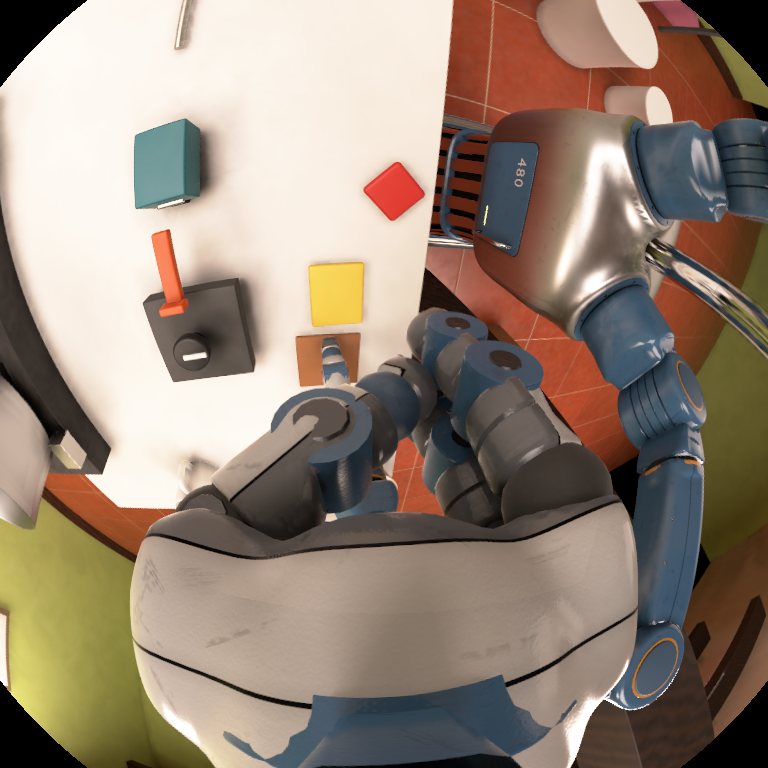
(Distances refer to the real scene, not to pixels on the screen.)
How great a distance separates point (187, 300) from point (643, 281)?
0.56 metres

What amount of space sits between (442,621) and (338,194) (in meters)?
0.31

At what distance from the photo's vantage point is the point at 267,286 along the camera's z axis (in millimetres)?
287

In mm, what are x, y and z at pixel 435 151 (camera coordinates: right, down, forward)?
(52, -235, 228)

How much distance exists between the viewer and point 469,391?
0.07 metres

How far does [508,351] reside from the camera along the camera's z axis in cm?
7.9

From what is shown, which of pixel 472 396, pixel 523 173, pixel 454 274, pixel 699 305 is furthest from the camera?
pixel 699 305

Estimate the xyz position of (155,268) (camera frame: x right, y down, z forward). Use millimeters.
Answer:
(-246, -124, 230)

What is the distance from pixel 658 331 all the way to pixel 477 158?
498 mm

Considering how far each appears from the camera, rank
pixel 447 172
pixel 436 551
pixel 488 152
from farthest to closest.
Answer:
pixel 447 172
pixel 488 152
pixel 436 551

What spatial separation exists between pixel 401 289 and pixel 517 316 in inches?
50.43

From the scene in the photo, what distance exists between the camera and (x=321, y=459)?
0.06 meters

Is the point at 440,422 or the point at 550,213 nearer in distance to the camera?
the point at 440,422

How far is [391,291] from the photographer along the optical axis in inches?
12.95

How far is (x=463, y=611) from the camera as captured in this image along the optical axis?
25 millimetres

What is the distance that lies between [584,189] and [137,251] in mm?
515

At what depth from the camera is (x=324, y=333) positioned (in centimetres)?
34.5

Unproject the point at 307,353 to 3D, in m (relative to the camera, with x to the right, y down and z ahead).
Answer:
(-0.094, -0.038, 0.351)

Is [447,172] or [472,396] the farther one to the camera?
[447,172]

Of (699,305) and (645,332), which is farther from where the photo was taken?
(699,305)

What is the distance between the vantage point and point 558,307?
13.98 inches

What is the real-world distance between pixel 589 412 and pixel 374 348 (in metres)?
2.92

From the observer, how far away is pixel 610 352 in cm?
31.7
